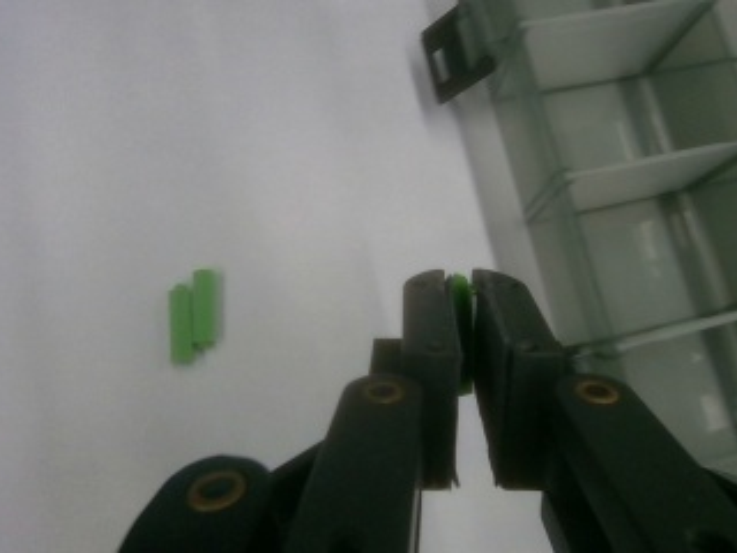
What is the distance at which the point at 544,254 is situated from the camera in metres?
0.15

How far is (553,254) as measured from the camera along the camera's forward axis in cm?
14.6

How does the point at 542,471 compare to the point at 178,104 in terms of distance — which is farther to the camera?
the point at 178,104

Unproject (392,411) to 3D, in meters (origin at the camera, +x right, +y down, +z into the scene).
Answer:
(0.003, 0.017, 0.062)

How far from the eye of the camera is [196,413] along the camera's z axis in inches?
6.47

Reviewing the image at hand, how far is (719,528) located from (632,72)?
17.8 cm

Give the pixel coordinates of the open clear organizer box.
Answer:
(722,231)

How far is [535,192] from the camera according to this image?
0.15 meters

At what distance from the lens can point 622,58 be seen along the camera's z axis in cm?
16.6

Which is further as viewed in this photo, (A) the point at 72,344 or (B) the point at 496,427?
(A) the point at 72,344

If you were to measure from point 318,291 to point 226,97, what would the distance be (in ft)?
0.26

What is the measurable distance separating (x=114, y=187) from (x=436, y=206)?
11.1 centimetres

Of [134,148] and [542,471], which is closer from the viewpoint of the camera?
[542,471]

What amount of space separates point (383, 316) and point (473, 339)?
79 millimetres

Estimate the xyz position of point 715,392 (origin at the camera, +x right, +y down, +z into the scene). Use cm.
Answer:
(11.8, 4.0, 15.9)

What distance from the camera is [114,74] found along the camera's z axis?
186 millimetres

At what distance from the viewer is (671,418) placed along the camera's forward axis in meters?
0.16

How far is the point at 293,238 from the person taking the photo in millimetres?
174
